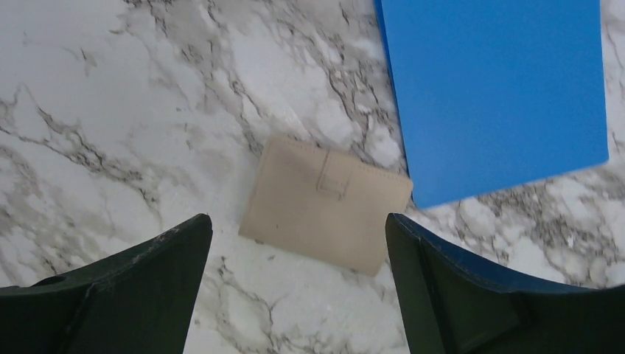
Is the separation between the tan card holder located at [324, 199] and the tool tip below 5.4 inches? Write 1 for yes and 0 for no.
1
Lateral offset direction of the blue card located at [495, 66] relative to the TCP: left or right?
From what I can see, right.
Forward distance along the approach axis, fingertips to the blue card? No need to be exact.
Approximately 5 inches.
